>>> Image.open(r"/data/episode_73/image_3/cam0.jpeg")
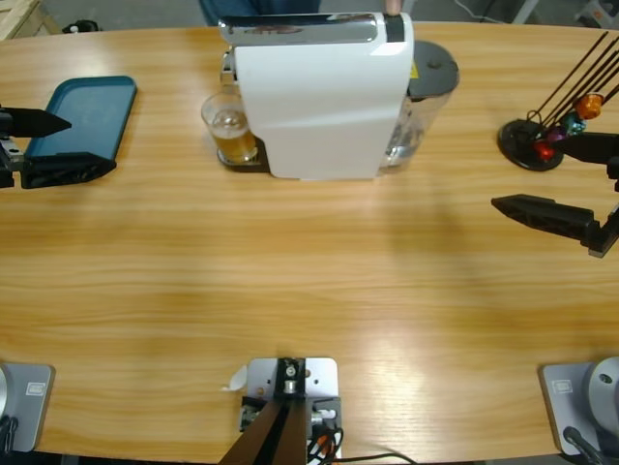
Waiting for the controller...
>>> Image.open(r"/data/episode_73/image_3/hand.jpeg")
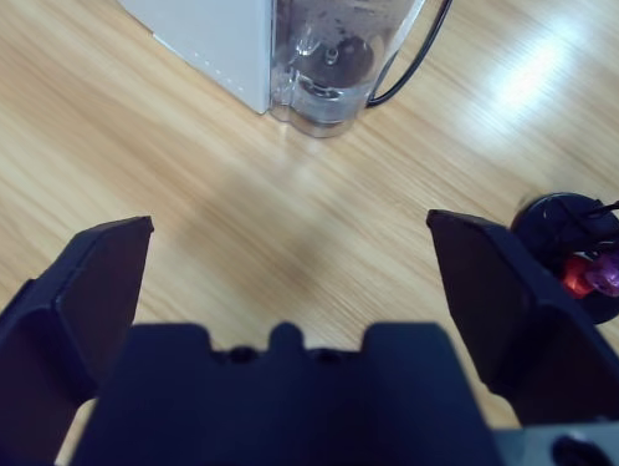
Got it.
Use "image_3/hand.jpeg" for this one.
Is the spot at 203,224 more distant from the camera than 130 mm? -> yes
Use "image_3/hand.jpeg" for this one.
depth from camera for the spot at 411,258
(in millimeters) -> 310 mm
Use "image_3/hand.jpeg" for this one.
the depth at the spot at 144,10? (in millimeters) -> 300 mm
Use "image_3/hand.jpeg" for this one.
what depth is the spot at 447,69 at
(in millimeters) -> 356 mm
